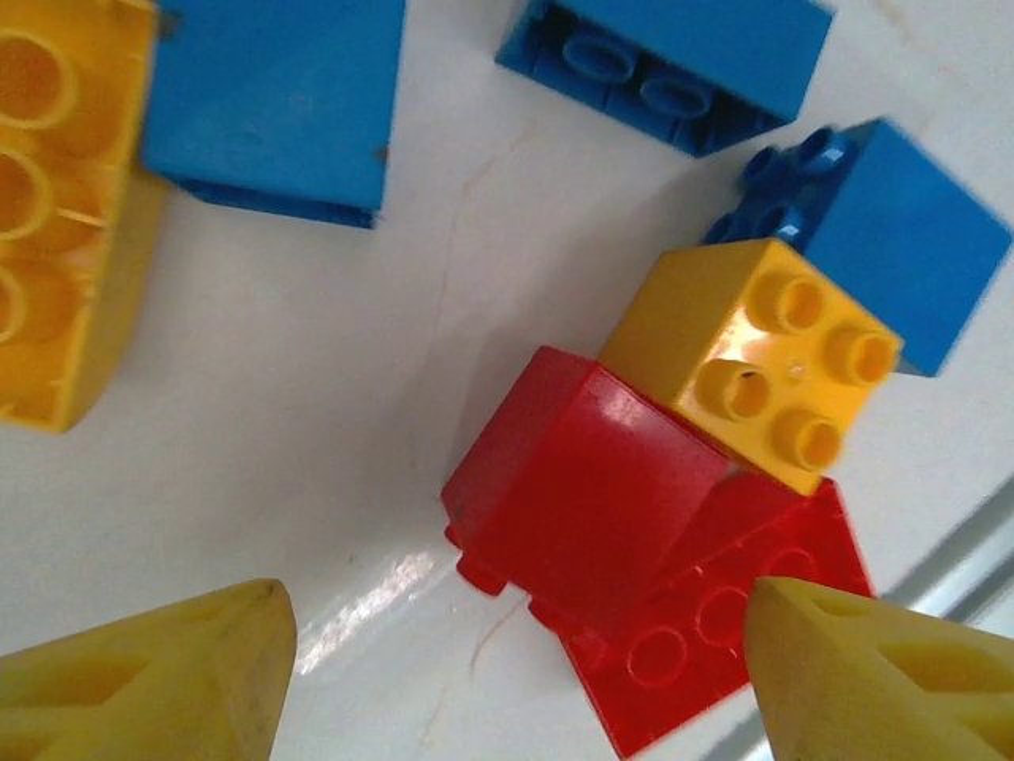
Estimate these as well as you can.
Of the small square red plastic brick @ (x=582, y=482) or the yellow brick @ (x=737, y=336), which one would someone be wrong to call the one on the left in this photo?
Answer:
The yellow brick.
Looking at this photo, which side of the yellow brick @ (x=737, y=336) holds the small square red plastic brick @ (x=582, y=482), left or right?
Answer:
Left.
